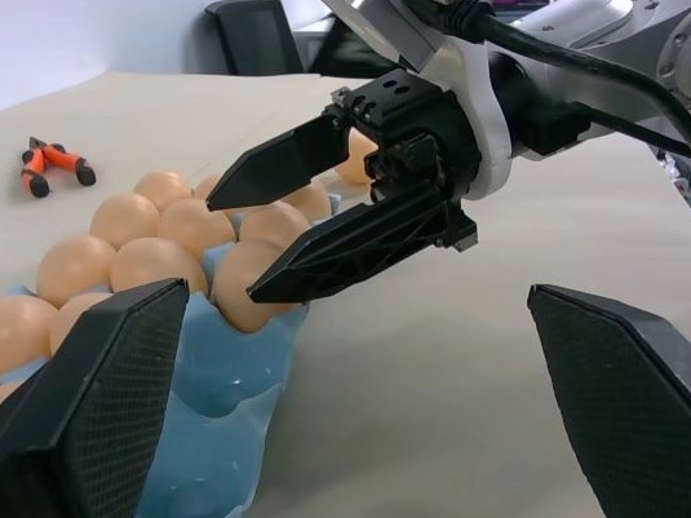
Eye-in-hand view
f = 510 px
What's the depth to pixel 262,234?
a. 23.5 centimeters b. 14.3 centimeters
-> a.
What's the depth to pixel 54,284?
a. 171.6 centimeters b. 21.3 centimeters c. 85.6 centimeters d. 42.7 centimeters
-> b.
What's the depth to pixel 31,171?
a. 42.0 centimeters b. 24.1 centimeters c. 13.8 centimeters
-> a.
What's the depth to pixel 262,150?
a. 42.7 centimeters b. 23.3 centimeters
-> b.
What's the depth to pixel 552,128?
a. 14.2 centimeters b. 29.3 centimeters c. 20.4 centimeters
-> c.
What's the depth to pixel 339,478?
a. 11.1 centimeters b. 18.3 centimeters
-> b.
